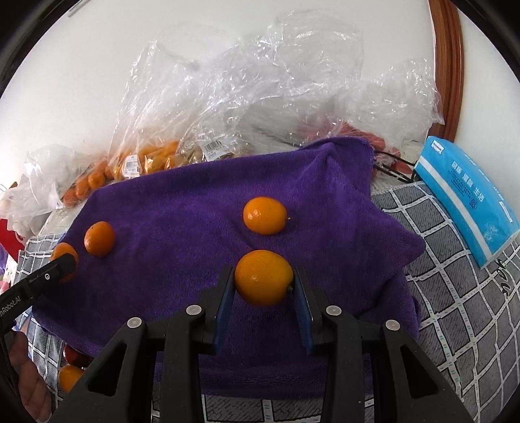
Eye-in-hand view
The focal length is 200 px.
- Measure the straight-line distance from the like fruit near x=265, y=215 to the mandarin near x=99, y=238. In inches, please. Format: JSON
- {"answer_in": 7.0}
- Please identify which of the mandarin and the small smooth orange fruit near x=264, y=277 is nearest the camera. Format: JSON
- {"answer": "small smooth orange fruit"}
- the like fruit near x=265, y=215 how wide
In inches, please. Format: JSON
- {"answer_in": 1.5}
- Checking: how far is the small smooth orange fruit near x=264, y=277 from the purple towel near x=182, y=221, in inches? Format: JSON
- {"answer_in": 5.2}
